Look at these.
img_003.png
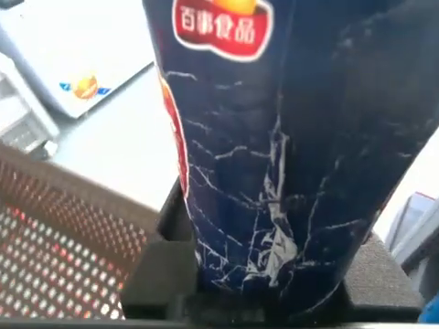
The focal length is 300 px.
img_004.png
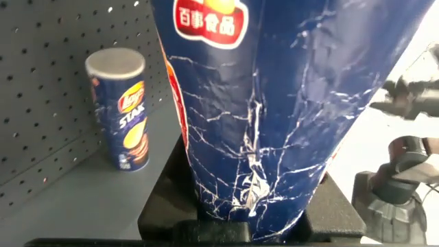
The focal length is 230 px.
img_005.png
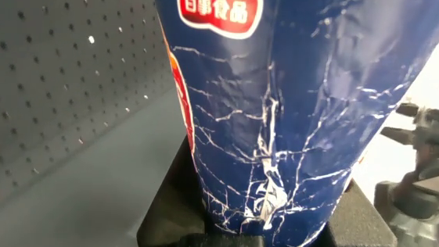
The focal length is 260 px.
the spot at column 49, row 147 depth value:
347 millimetres
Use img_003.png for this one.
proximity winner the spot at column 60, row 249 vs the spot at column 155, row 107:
The spot at column 60, row 249
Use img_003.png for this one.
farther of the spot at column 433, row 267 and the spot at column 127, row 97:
The spot at column 127, row 97
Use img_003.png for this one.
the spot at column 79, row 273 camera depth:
288 millimetres
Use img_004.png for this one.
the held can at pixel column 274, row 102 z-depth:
46 millimetres
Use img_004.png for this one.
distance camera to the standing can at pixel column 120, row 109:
303 millimetres
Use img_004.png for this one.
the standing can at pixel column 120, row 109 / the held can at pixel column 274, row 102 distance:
296 millimetres
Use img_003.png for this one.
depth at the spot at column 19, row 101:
1163 millimetres
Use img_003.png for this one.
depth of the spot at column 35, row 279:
289 millimetres
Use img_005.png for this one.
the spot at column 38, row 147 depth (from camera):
333 millimetres
